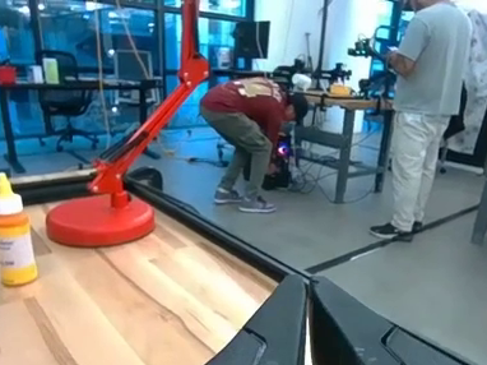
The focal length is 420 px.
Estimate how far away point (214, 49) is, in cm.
390.9
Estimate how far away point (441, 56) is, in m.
1.97
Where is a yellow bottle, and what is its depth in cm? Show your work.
Position in the image: (9, 218)
Endpoints: (1, 172), (20, 284)
Size in the image = √((20 - 1)² + (284 - 172)²) = 114 px
Real size ≈ 12.0 cm
Depth = focal length · real size / size in the image = 420 · 12.0 / 114 = 44.2 cm
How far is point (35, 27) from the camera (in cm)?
339.7
